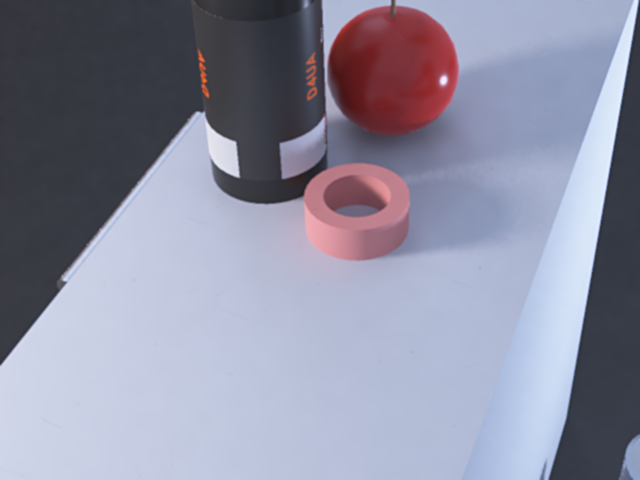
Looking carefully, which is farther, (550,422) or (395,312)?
(550,422)

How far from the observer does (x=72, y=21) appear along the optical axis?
155.9 cm

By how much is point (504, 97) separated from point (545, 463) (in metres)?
0.367

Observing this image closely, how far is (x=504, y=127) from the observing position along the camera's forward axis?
0.604m

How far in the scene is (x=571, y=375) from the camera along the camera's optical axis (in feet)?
3.101

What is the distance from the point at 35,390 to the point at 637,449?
1.666 ft

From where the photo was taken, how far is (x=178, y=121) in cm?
137.1

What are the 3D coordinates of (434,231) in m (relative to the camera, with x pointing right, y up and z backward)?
(0.055, 0.004, -0.542)

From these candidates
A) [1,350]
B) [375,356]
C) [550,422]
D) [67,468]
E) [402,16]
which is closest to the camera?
[67,468]

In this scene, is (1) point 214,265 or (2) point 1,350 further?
(2) point 1,350

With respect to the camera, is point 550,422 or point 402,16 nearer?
point 402,16

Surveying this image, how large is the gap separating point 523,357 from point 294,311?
0.122 metres

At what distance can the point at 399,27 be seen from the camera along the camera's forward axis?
1.849 feet

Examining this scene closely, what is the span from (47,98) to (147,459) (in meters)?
1.045

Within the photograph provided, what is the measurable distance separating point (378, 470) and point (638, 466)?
1.440 ft

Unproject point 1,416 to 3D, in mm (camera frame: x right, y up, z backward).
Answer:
(-131, -73, -464)

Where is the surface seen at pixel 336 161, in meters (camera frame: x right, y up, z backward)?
(0.009, 0.041, -0.586)

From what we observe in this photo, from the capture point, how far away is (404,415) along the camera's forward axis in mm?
457

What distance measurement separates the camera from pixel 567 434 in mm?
994

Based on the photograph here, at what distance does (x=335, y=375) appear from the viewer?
47.5 centimetres

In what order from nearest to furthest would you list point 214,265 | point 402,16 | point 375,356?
point 375,356 < point 214,265 < point 402,16

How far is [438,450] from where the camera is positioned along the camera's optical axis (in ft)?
1.456

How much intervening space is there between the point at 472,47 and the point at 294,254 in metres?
0.205
